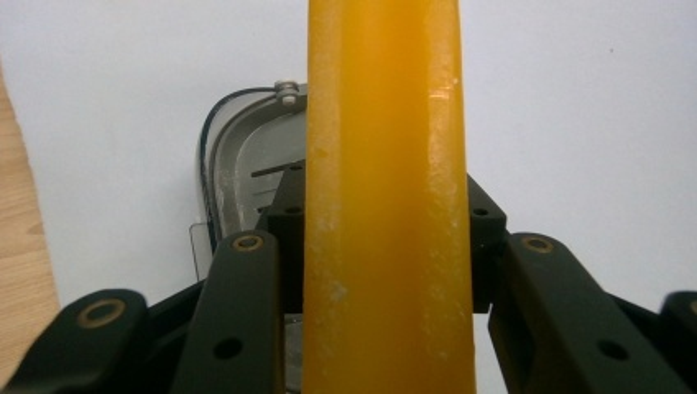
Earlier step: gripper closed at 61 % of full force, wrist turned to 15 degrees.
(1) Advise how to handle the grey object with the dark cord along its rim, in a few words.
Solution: Lift gently, without snagging the cord.
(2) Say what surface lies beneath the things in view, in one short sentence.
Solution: There is a white, paper-like sheet on a light wood-look surface.
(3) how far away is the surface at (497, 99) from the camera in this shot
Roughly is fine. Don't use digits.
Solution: Twenty-two centimetres.
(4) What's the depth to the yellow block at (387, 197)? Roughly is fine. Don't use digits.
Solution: Seven centimetres.
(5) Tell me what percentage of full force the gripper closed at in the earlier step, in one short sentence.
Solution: The gripper closed at 61 % of full force.
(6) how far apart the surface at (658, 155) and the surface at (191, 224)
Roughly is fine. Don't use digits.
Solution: Thirty centimetres.
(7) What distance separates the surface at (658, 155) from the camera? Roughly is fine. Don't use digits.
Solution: Twenty-four centimetres.
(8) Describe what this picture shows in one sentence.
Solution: A black two-sided gripper is around a long yellow-orange bar, with a grey, rounded object partly hidden behind it on a white surface.
